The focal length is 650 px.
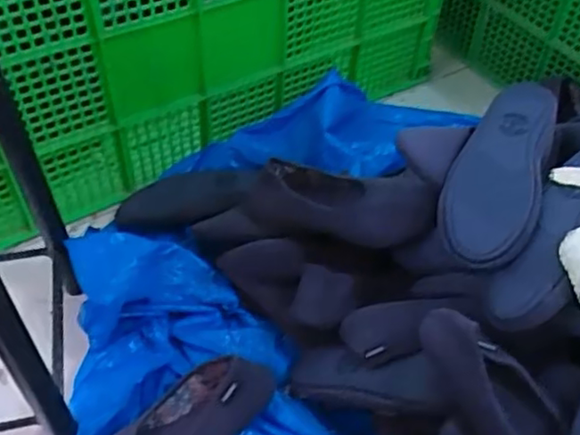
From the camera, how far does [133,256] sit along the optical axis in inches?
33.90

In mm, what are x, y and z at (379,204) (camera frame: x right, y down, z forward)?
(109, -16, 785)

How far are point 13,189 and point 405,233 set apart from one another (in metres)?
0.555

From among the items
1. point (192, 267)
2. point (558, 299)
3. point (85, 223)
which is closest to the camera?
point (558, 299)

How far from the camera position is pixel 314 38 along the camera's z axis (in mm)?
1080

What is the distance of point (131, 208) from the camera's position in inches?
40.17

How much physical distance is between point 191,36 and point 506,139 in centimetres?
46.7

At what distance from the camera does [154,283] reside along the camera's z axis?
34.91 inches

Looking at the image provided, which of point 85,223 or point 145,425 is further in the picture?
point 85,223

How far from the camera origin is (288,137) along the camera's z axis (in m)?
1.080

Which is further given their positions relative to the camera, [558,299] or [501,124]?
[501,124]

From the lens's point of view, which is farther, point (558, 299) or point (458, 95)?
point (458, 95)

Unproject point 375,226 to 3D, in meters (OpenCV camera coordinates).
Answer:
(0.105, 0.011, 0.791)

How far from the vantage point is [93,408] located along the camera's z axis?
2.645ft

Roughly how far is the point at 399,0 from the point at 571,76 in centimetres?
33.6

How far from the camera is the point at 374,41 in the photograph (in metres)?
1.161

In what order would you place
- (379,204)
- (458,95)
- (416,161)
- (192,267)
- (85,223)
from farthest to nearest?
(458,95) > (85,223) > (192,267) > (379,204) > (416,161)

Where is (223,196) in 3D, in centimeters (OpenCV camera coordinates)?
(-9.7, -3.0, 94.7)

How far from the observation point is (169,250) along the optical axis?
0.898 m

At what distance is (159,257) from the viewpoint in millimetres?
885

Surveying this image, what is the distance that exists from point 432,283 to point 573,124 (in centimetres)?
27.9

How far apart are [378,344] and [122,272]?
0.343 metres

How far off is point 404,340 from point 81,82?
54.4 cm
